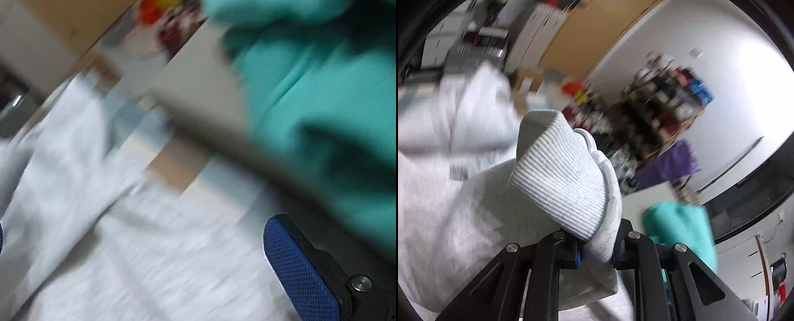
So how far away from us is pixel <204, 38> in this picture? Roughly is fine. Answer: The depth is 307 mm.
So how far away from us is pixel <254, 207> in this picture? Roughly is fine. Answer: The depth is 237 mm.
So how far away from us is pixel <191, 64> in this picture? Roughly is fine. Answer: The depth is 293 mm.
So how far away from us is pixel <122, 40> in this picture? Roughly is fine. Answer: The depth is 1734 mm.
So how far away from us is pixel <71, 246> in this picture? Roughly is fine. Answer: The depth is 288 mm.
